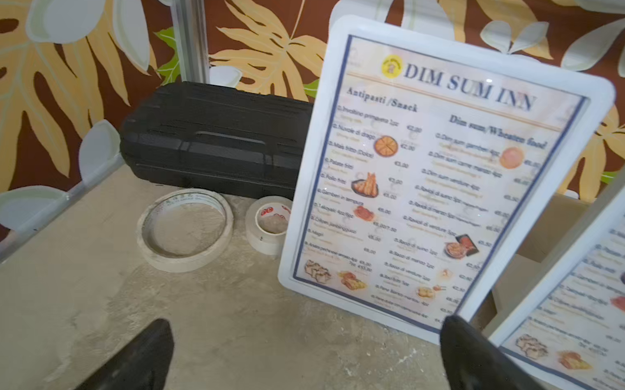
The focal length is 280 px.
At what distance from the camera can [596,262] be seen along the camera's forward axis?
0.631 feet

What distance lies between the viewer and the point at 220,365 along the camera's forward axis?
222 millimetres

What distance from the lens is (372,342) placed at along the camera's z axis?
252mm

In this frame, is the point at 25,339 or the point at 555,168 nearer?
the point at 555,168

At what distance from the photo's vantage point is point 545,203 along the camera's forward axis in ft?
0.608

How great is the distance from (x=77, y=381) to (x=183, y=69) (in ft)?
1.464

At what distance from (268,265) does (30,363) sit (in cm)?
18.5

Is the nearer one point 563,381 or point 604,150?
point 563,381

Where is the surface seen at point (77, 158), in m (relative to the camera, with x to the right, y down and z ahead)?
(-0.305, -0.045, 0.352)

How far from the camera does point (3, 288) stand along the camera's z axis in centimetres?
23.2

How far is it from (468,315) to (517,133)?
14.6cm

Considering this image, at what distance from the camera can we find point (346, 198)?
0.215m

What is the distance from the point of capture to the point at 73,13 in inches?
11.44

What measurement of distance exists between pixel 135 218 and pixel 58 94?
16.3 centimetres

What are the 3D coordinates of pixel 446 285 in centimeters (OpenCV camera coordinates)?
(10.9, 6.8, 22.9)

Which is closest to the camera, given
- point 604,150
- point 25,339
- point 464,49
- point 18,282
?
point 464,49

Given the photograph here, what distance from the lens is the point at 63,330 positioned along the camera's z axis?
220 millimetres

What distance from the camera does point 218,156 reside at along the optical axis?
290 mm

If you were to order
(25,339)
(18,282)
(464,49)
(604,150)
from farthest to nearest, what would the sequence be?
(604,150)
(18,282)
(25,339)
(464,49)

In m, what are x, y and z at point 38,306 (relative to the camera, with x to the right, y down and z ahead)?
(-0.224, 0.085, 0.228)

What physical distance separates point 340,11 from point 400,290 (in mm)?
370

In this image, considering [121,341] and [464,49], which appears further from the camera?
[121,341]
